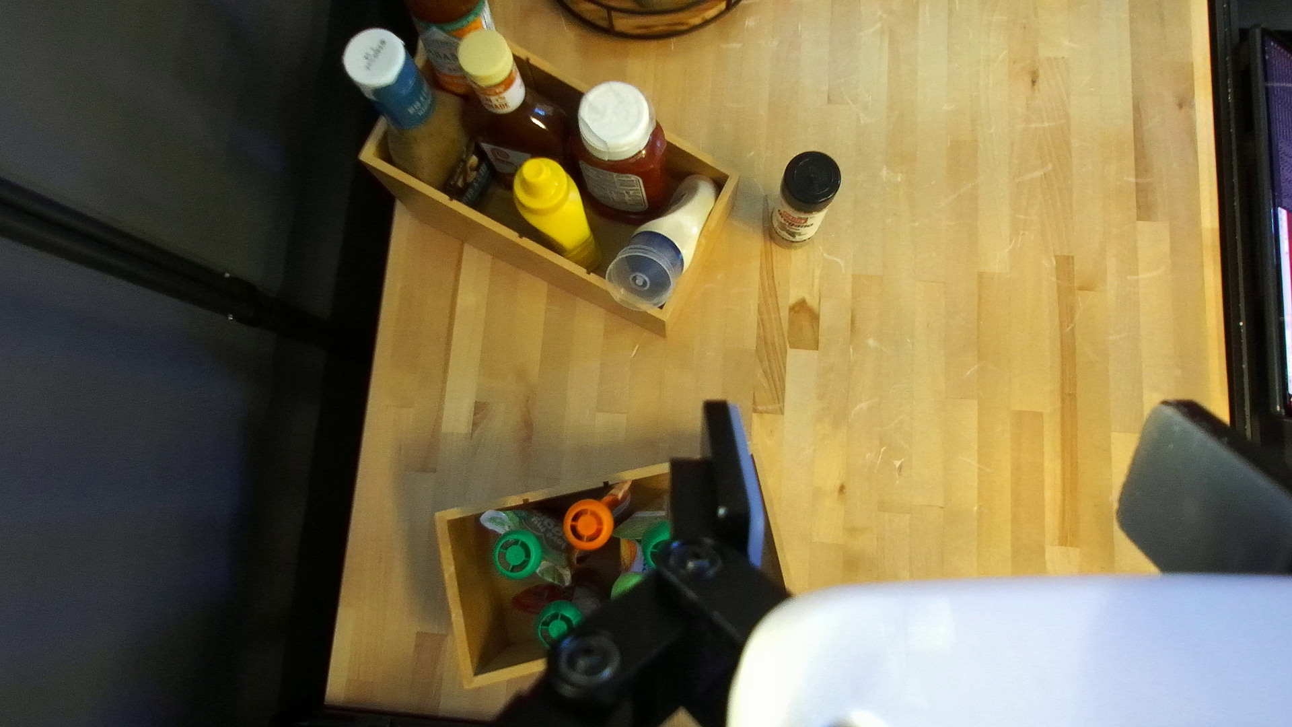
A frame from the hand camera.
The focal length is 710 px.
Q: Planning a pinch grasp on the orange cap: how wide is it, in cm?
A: Approx. 3.2 cm.
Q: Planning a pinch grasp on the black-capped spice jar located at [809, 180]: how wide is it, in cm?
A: Approx. 4.0 cm.
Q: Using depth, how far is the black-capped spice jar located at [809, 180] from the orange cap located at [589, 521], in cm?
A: Approx. 31.3 cm.
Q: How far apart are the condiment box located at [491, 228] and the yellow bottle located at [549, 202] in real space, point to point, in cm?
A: Approx. 7.3 cm.
